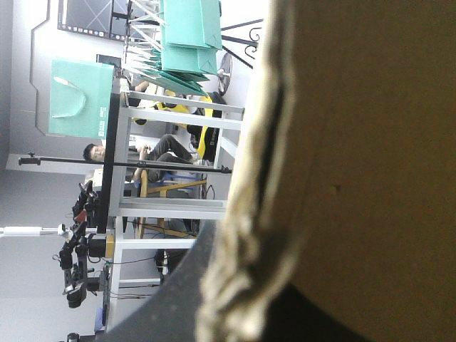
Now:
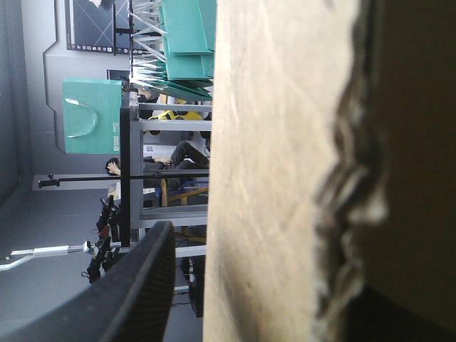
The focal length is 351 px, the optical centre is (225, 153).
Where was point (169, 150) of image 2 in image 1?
[152, 142]
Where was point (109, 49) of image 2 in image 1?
[101, 34]
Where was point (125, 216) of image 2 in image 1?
[104, 203]
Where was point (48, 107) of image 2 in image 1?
[31, 86]
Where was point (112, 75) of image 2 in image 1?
[101, 60]
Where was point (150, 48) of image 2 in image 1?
[147, 36]
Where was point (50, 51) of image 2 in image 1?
[39, 29]
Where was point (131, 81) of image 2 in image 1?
[123, 67]
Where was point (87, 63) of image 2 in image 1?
[77, 45]
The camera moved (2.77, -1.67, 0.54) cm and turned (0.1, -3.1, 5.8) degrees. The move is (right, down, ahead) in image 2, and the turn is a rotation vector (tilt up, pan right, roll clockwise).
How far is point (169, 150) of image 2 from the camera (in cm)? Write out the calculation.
Match in image 1: (152, 142)
Lens distortion: small
Corrected for the turn = (152, 142) rotated by (-0.1, 3.1, -5.8) degrees = (171, 149)
Shift in x = 171 - 169 = 2 px, too small to triangulate
Depth ≈ 386.0 cm
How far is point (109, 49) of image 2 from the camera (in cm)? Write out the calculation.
Match in image 1: (101, 34)
Lens distortion: small
Corrected for the turn = (101, 34) rotated by (-0.1, 3.1, -5.8) degrees = (111, 49)
Shift in x = 111 - 109 = 2 px, too small to triangulate
Depth ≈ 504.5 cm
